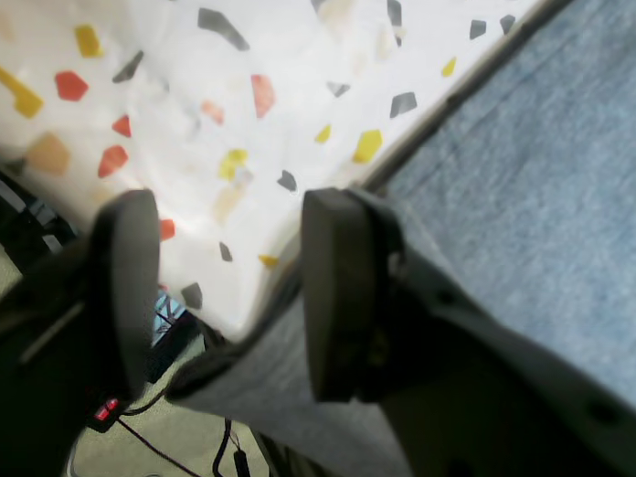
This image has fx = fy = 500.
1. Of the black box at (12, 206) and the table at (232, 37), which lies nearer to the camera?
The table
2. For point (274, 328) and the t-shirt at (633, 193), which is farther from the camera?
The t-shirt at (633, 193)
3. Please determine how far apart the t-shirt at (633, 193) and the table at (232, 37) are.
About 8.8 inches
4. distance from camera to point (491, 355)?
About 2.8 inches
